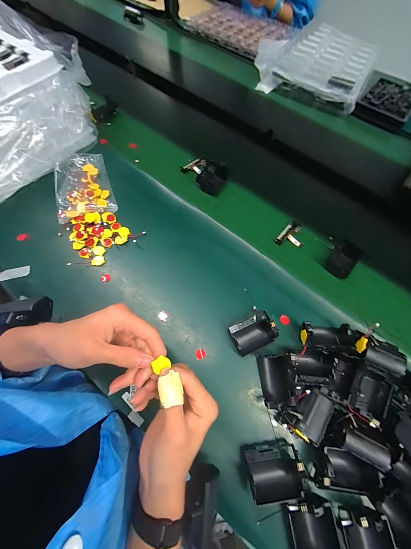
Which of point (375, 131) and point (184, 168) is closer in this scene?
point (184, 168)

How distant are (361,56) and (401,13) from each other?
3.128 feet

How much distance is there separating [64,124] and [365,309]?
714 mm

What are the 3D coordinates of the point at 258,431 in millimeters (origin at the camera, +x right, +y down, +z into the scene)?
(81, 236, 314)

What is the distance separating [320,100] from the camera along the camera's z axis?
65.3 cm

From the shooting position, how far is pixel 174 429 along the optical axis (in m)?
0.209

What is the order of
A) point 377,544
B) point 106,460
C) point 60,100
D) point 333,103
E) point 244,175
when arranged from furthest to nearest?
point 333,103 > point 244,175 > point 60,100 > point 377,544 > point 106,460

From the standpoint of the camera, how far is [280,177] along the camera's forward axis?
0.565m

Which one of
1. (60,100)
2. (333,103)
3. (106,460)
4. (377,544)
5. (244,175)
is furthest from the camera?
(333,103)

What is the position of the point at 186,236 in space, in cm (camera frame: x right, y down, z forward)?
(-3.8, -7.6, 43.2)

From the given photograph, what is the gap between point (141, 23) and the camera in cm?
85.4

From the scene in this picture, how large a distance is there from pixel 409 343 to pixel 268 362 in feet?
0.888

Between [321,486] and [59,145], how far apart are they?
796 mm

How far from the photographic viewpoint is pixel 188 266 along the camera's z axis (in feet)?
1.395

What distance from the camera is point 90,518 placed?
16.1 centimetres

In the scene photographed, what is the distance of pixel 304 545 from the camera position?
26.1 centimetres

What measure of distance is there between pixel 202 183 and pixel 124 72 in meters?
0.592

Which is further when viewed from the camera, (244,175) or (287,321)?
(244,175)

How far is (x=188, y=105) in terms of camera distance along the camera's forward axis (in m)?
0.677

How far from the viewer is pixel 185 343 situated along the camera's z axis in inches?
14.26

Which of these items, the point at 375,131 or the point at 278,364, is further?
the point at 375,131

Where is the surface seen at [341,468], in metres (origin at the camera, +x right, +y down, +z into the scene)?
(0.190, 0.272, 0.289)

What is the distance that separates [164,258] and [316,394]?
0.343 metres
